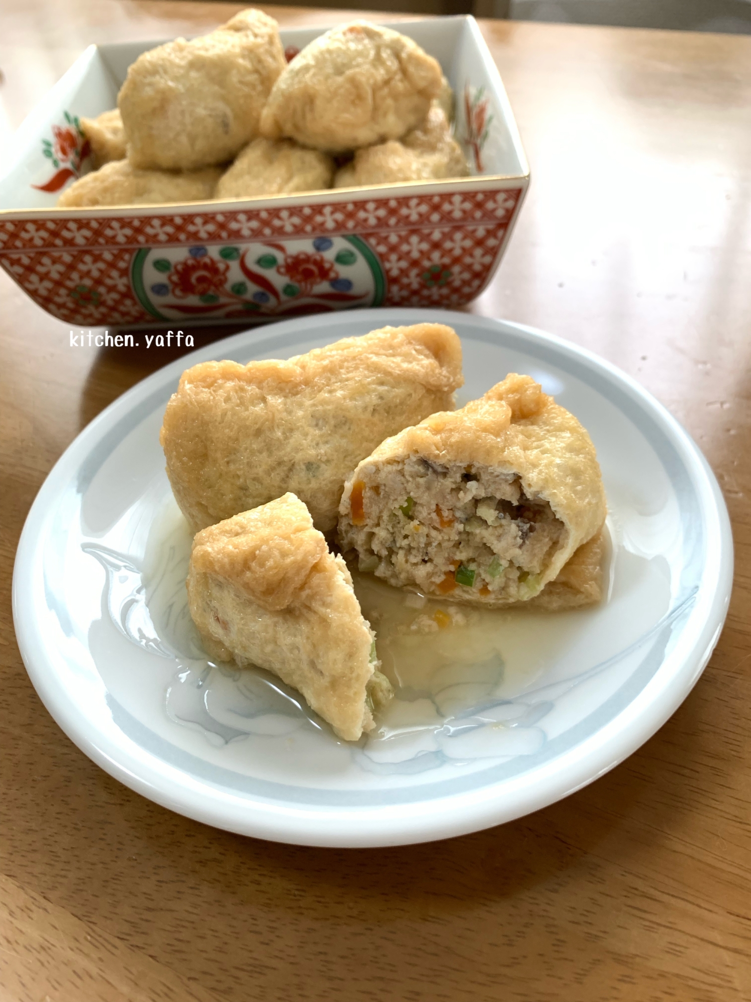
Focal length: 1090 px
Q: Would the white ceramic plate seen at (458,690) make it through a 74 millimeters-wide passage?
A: No.
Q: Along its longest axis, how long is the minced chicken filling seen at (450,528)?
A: About 55 millimeters.
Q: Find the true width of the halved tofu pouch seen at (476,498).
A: About 70 millimeters.
